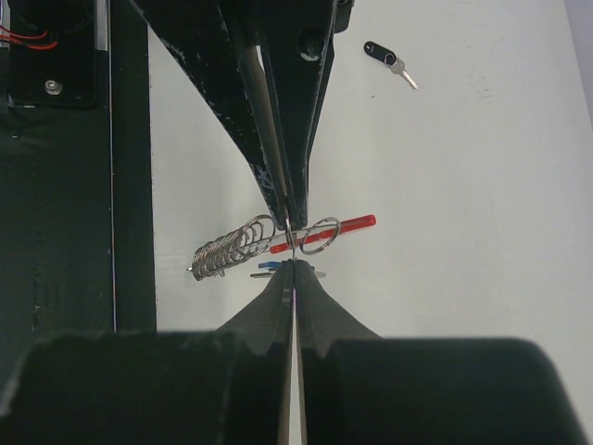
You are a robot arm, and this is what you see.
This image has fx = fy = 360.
Query: Need to know the nearer one: the spot at (76, 256) or the spot at (549, 245).
Result: The spot at (76, 256) is the nearer one.
Query: How far does the spot at (450, 156) lie from the point of view of this shot? Round it.
Result: 50 cm from the camera.
Query: Tell me the distance from the viewpoint to the spot at (132, 221). Round it.
Result: About 35 cm from the camera.
Query: How far away does the spot at (44, 137) sit from the point where this was shot? Round it.
Result: I'd say 33 cm.
Query: Depth estimate for the spot at (23, 22), please. Round it.
Result: Maybe 34 cm.
